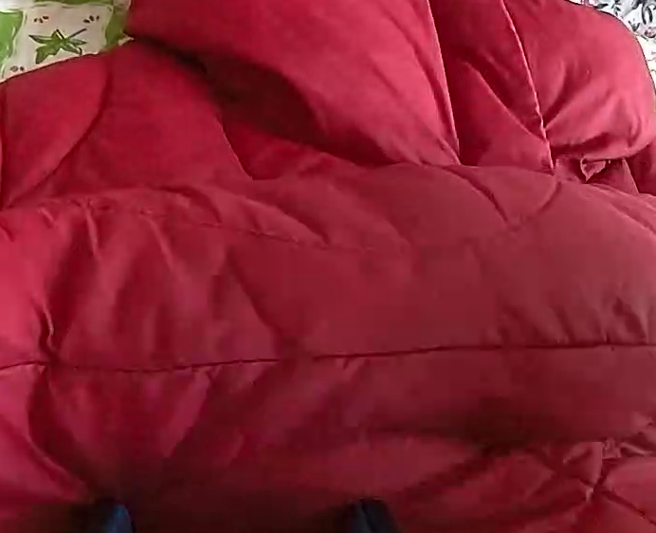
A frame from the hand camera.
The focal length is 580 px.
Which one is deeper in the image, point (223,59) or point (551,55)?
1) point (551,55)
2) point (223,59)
1
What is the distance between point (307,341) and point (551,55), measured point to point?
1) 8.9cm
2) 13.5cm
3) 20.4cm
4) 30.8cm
3
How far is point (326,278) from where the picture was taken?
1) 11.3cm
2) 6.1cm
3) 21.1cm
1
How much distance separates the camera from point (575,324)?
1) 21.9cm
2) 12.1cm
2
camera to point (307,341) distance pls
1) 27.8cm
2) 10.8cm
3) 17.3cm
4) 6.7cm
2
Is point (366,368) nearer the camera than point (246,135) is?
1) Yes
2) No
1
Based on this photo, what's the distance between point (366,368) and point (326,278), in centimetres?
1.9cm.
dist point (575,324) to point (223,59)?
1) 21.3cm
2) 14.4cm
2
